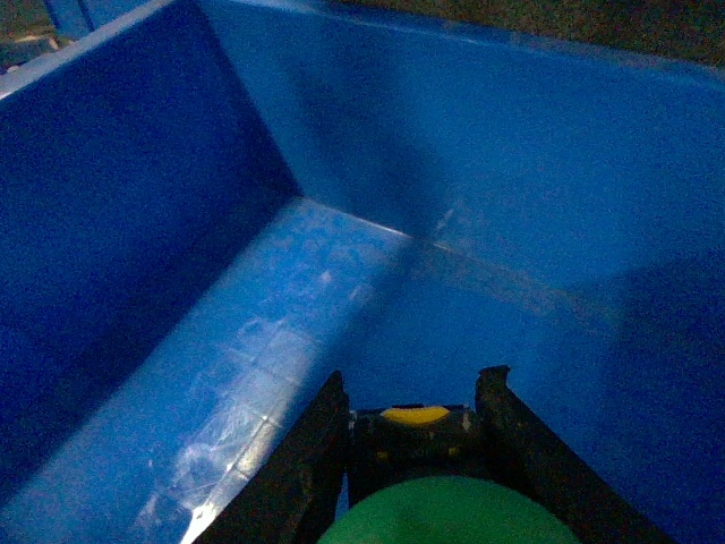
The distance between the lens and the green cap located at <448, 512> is 65 mm.
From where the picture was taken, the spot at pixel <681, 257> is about 256 mm away.
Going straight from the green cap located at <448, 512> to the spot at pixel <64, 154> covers 303 mm.
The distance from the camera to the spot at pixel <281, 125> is 351 mm.
